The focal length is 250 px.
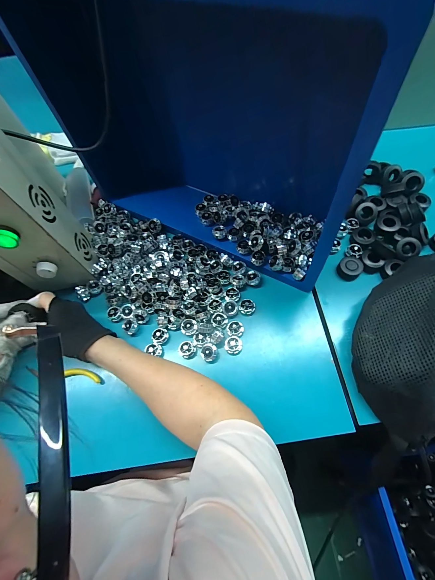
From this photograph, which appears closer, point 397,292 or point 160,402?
point 160,402

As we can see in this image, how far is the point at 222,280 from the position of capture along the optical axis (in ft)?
1.389

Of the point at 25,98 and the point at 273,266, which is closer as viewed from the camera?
the point at 273,266

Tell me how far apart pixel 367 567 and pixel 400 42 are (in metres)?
1.249

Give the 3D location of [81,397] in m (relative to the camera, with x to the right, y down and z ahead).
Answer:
(-0.198, 0.163, 0.366)

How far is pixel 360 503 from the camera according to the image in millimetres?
757

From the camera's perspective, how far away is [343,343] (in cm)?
35.3

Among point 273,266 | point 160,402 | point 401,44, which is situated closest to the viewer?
point 401,44

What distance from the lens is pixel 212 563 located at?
10.4cm

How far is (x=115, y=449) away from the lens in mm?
328

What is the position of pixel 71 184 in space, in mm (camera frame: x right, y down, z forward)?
(-311, -220, 588)

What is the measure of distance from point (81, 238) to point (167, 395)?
0.308 meters

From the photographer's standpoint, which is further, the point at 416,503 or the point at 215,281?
the point at 416,503

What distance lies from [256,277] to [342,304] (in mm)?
143

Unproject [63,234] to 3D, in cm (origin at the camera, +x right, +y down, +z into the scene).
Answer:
(-22.5, -7.7, 39.3)

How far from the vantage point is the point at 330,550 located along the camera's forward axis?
2.527ft

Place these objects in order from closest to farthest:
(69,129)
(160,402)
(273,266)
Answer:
(160,402)
(273,266)
(69,129)

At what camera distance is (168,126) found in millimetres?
451

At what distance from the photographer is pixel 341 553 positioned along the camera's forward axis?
74.6 centimetres

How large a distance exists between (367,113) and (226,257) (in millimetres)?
267

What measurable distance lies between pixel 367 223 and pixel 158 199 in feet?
1.337

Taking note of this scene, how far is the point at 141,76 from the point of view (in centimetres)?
34.8

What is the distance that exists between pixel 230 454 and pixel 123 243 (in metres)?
0.392
